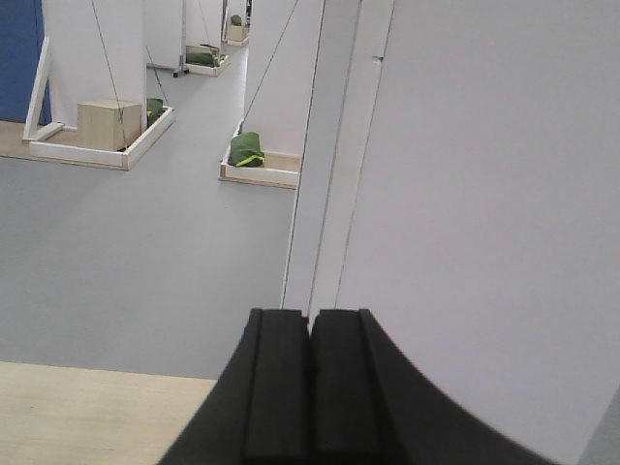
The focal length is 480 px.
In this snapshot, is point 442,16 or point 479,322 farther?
point 479,322

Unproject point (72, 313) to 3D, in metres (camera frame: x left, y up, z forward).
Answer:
(0.781, -0.324, 1.606)

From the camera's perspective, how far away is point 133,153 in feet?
9.381

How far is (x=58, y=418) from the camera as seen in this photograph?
4.006ft

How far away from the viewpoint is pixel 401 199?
53.0 centimetres

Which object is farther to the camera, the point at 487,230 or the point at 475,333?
the point at 475,333

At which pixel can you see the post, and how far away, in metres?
(334, 156), 0.503 metres

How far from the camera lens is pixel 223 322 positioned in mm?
1677

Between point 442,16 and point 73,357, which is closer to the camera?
point 442,16

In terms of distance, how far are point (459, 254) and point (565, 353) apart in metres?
0.207

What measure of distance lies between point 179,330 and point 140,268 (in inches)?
16.10

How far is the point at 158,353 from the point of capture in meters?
1.496

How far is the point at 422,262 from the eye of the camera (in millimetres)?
564

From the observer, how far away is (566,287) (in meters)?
0.576

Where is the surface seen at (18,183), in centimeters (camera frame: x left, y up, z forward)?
(145.6, 16.4, 244.5)

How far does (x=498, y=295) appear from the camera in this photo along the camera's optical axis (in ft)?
1.907

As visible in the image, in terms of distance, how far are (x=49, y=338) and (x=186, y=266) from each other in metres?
0.576

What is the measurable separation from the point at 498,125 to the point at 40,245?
1949 millimetres
